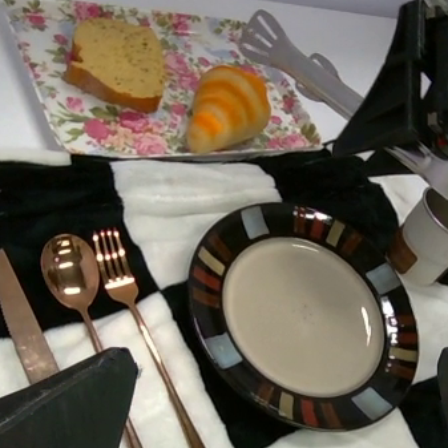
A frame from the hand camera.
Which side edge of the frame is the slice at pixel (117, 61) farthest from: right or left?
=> right
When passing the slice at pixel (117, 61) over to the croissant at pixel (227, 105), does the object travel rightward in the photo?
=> yes
